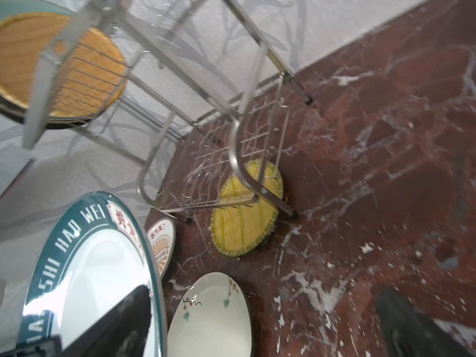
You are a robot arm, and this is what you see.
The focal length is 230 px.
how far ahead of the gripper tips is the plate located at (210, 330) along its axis 5.9 in.
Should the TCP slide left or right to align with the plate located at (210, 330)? Left.
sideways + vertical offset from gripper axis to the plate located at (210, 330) 3.1 in to the left, 11.5 in down.
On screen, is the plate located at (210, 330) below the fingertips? Yes.
